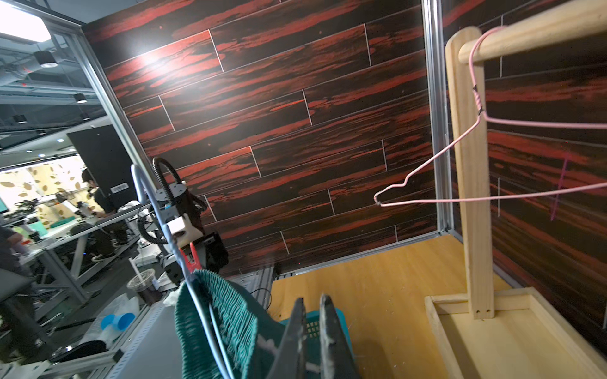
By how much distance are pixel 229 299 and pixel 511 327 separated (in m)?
0.612

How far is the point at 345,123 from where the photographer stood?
73.7 cm

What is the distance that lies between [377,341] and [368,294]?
13.8cm

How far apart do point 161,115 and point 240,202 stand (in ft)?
1.247

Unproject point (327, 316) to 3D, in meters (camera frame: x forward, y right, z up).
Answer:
(0.081, 0.008, -0.046)

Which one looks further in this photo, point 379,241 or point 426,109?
point 379,241

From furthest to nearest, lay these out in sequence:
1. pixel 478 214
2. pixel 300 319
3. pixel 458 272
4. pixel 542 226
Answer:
pixel 458 272 → pixel 542 226 → pixel 478 214 → pixel 300 319

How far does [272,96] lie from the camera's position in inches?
27.70

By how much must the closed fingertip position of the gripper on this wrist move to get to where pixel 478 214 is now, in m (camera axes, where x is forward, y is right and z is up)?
(0.321, 0.335, 0.002)

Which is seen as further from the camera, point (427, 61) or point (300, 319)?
point (427, 61)

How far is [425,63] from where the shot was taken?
26.74 inches

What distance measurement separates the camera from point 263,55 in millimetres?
665

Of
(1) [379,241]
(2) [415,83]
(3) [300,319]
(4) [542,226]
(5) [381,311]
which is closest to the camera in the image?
(3) [300,319]

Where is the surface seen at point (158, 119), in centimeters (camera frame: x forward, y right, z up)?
(72.1, -50.8, 21.6)

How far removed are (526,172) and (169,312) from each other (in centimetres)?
122.5

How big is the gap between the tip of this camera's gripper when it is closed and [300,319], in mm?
16

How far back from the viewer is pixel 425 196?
0.833 m

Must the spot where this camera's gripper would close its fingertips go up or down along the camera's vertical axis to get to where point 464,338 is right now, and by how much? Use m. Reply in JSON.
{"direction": "down", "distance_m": 0.270}

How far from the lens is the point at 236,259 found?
912 millimetres

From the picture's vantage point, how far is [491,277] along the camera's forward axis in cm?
46.1

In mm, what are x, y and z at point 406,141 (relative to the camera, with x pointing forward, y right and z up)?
(759, 354, 155)

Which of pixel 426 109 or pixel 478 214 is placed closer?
pixel 478 214

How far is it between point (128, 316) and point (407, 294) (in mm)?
1535

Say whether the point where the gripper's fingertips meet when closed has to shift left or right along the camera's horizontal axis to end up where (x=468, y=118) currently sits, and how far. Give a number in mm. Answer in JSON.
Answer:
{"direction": "right", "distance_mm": 272}

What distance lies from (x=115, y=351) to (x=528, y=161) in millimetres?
1304

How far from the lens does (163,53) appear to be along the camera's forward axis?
65.9 cm

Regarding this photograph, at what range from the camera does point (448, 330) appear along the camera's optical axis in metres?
0.506
